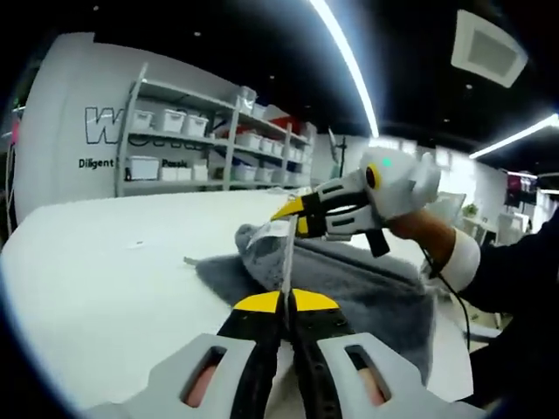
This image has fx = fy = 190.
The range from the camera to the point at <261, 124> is 3.1 m.
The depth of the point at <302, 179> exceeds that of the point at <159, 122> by 3.3 m.
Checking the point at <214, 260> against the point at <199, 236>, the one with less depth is the point at <214, 260>.
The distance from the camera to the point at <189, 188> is 2.6 m.
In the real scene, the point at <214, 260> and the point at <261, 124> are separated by 3.3 m, point to point.
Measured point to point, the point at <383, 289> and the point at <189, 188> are 2.9 m apart.
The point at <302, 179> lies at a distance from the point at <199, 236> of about 4.5 m.
